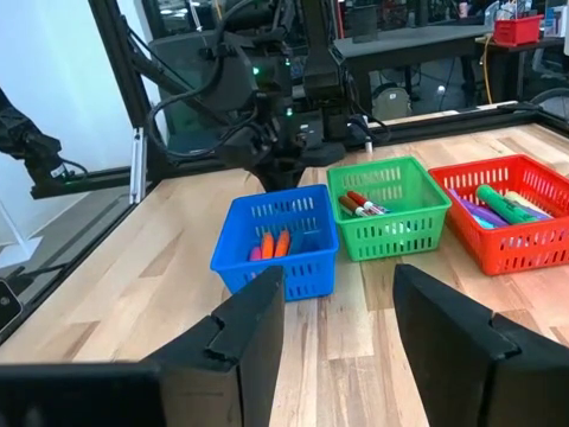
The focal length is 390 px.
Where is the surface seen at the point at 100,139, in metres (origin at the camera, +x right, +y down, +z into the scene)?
(-1.311, -0.528, 2.806)

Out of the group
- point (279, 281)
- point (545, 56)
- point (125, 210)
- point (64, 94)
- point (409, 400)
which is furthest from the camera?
point (64, 94)

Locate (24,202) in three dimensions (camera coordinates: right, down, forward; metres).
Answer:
(-1.547, -0.067, 2.355)

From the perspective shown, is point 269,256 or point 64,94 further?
point 64,94

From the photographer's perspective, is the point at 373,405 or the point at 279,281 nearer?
the point at 279,281

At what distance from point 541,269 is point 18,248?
2786 mm

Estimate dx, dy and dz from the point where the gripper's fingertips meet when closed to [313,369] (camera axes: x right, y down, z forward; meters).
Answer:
(0.006, 0.096, 0.174)

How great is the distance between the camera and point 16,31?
2281 mm

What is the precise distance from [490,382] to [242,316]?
44 millimetres

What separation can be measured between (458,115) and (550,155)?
234mm

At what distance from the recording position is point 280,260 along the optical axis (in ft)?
1.058

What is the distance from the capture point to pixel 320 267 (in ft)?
1.078

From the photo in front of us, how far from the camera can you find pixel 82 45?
2687 mm

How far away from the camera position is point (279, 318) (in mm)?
93

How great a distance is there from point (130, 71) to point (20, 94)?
2.077 metres

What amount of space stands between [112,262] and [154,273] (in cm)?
8.4

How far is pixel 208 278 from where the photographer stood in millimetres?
426

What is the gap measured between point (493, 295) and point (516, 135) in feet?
1.444

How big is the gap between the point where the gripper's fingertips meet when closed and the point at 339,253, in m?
0.310

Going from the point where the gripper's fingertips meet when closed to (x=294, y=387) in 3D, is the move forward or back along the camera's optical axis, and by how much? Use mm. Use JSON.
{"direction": "forward", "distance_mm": 164}

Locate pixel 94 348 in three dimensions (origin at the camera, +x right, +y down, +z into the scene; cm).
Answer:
(-17.2, 12.2, 35.5)

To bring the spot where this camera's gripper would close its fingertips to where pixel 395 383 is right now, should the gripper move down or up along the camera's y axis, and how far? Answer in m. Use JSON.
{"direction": "down", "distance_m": 0.097}

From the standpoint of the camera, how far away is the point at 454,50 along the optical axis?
48.55 inches

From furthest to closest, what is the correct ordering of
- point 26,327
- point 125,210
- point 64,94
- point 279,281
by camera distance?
point 64,94, point 125,210, point 26,327, point 279,281

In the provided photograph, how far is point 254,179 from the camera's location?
69.3 cm

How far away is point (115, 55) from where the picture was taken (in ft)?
2.272

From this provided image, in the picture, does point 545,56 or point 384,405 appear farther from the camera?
point 545,56
